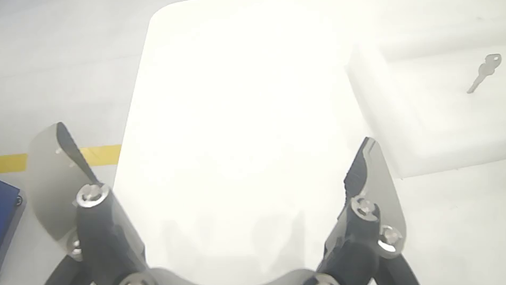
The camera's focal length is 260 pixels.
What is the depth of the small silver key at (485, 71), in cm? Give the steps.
Actual span ≈ 4.6 cm
Opposite edges: (471, 93), (497, 54)
Span in pixels = √((497 - 471)² + (93 - 54)²) = 47 px
Distance from the camera = focal length × actual span / span in pixels = 260 × 4.6 / 47 = 25.4 cm
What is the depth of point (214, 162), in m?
0.294
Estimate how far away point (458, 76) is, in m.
0.289
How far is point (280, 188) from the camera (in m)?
0.264
